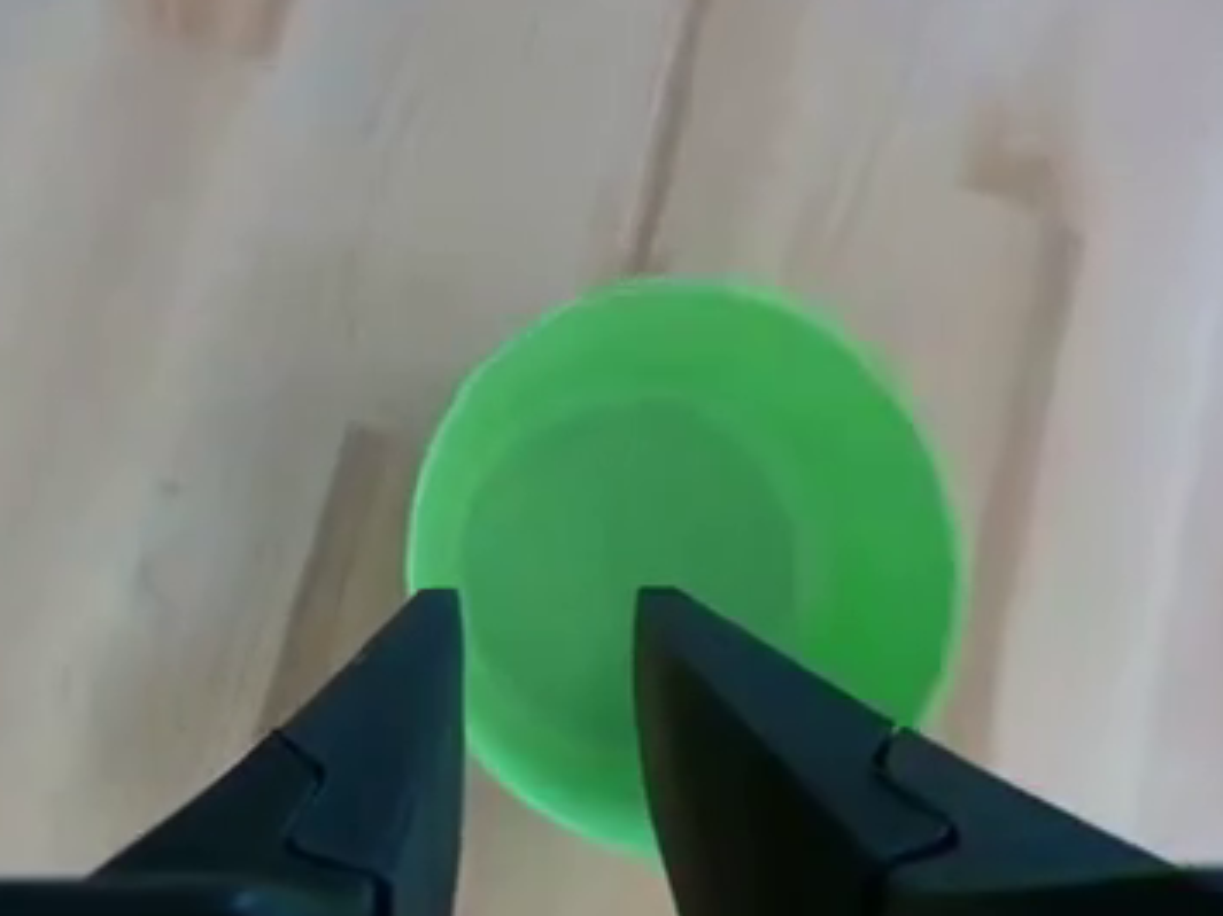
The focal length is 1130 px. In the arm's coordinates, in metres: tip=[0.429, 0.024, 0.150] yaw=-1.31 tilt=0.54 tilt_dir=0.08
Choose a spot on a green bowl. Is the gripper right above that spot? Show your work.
Green bowl: pixel (673, 445)
Going straight down, the gripper lands at: (436, 655)
Error right in the picture ≈ 0.057 m
Error up in the picture ≈ 0.051 m
Picture right, in the arm's axes = (cos(yaw), sin(yaw)) = (cos(-1.31), sin(-1.31)) = (0.258, -0.966)
Picture up, in the arm's axes = (-sin(yaw), cos(yaw)) = (0.966, 0.258)
Move = error right · picture right + error up · picture up = 0.057 · (0.258, -0.966) + 0.051 · (0.966, 0.258) = (0.064, -0.042) m
Goal = tip + move = (0.429, 0.024) + (0.064, -0.042) = (0.493, -0.018) m
Length of the move = √(0.064² + (-0.042)²) = 0.077 m
Lined up (within 0.02 m)? 0.077 ≥ 0.02, so no
